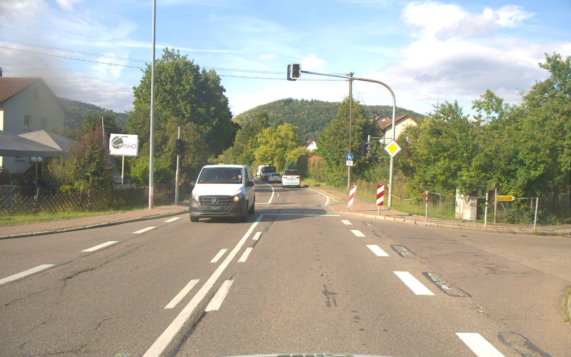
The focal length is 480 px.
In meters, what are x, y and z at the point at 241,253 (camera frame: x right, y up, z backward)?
(-0.94, -1.45, -9.33)

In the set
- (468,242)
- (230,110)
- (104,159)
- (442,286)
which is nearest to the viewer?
(442,286)

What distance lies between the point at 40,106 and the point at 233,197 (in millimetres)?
36623

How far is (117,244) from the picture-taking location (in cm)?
1089

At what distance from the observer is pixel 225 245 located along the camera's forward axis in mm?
10544

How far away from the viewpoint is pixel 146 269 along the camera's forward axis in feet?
25.9

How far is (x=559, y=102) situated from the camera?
19386mm

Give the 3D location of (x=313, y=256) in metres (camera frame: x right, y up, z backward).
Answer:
(0.44, -1.46, -9.12)

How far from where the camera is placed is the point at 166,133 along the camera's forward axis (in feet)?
153

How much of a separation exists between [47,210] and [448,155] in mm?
15843

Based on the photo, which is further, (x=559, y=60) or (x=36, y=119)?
(x=36, y=119)

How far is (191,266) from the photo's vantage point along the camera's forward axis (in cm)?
836

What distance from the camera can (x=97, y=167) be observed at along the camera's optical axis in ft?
65.9

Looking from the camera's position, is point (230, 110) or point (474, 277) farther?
point (230, 110)

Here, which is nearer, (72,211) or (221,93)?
(72,211)

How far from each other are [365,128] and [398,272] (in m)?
39.4

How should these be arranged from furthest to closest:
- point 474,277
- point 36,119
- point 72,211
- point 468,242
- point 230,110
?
point 230,110
point 36,119
point 72,211
point 468,242
point 474,277

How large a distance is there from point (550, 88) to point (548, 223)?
537cm

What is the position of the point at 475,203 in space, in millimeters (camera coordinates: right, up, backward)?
(7333, -1042, -18972)

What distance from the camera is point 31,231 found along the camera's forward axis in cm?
1307

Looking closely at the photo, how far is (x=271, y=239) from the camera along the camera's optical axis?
1166cm

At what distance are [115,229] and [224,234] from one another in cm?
371

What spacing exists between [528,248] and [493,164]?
27.0 ft
